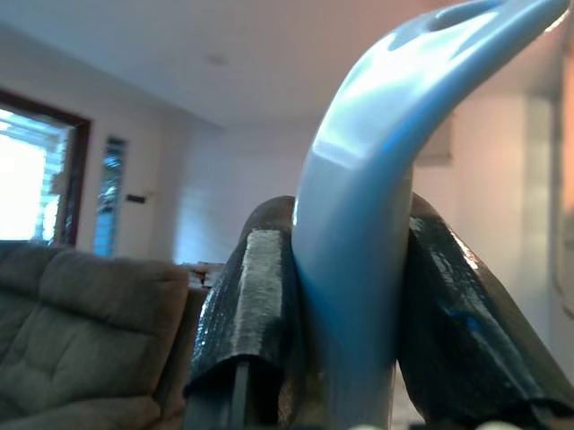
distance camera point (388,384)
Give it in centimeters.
7.1 centimeters from the camera.
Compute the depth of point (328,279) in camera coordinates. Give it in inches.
2.4 inches, roughly.
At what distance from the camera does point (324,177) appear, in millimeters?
Point (324,177) sits about 60 millimeters away.
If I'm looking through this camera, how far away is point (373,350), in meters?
Close to 0.067 meters.
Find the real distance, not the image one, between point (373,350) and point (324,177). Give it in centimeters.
3.3 centimeters
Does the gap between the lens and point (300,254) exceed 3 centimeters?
yes
